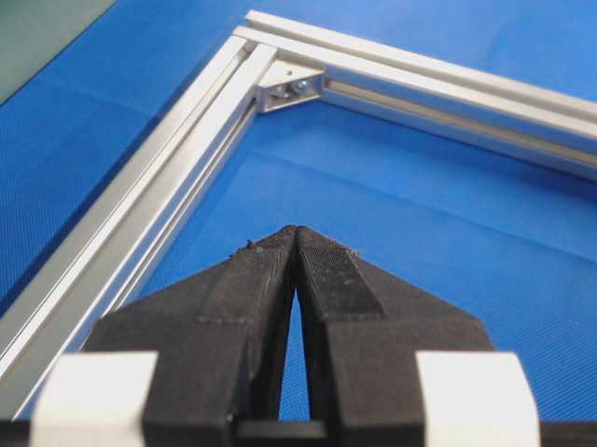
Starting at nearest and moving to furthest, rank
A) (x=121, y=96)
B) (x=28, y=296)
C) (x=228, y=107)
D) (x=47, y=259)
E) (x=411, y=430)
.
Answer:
(x=411, y=430)
(x=28, y=296)
(x=47, y=259)
(x=228, y=107)
(x=121, y=96)

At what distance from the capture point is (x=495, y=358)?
0.226 ft

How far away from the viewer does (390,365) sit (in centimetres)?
6.9

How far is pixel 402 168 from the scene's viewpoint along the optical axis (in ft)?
1.024

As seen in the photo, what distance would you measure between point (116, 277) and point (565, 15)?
36.2 cm

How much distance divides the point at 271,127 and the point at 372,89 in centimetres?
6.1

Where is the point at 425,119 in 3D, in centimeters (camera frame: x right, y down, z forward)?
(7.5, -5.5, 32.5)

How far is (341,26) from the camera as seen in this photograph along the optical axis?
394 mm

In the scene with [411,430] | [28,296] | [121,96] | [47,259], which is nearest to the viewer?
[411,430]

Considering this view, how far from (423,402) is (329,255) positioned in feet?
0.187

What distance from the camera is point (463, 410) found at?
0.063 meters

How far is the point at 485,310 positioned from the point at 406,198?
2.72 inches

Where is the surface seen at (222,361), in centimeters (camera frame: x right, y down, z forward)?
(-0.8, 1.7, 7.0)

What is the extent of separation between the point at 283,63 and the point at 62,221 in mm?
147

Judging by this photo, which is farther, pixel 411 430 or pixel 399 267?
pixel 399 267

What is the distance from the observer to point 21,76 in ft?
1.131

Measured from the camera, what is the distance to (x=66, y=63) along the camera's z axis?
355mm

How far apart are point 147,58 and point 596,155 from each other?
0.262 metres

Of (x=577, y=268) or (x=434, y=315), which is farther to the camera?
(x=577, y=268)

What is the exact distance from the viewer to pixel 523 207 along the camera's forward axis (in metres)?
0.298

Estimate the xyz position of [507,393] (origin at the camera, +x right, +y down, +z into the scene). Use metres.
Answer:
(0.024, 0.019, 0.065)

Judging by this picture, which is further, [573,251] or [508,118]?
[508,118]

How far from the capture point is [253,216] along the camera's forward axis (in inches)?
11.27
